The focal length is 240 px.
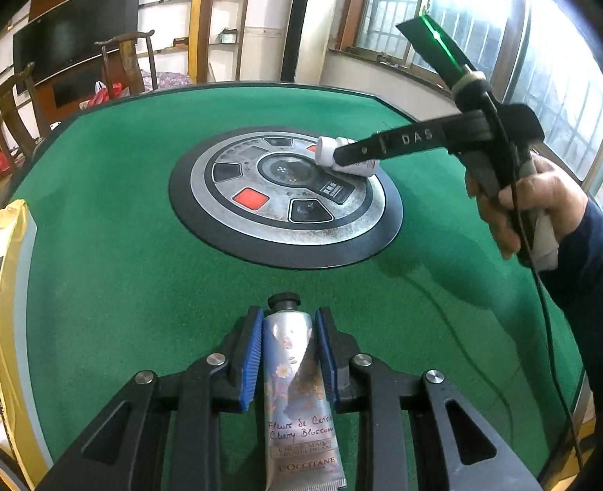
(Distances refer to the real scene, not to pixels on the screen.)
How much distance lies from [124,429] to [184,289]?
0.10 meters

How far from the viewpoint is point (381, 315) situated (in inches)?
5.67

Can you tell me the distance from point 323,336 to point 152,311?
0.10 m

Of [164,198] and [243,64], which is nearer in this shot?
[164,198]

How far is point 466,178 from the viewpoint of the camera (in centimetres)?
15.3

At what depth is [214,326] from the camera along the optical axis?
0.394 feet

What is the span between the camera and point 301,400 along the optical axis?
0.09 meters

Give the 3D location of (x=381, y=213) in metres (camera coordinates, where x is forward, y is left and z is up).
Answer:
(0.213, -0.073, 0.029)

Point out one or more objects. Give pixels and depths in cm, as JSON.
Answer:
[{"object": "hand cream tube", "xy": [299, 394], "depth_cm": 8.6}, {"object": "green table", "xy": [105, 237], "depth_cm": 14.0}]

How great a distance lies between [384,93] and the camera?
127.9 cm

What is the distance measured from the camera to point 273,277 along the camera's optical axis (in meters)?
0.15

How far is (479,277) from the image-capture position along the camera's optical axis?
0.19 metres

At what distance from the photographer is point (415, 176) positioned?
0.29 metres

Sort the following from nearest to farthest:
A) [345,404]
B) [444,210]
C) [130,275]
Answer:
[345,404]
[130,275]
[444,210]

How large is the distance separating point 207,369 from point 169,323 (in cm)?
6.2

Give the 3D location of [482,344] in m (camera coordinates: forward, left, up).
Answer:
(0.138, -0.144, -0.075)

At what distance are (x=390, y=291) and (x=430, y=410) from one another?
4.30 inches

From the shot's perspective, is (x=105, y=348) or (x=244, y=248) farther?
(x=244, y=248)
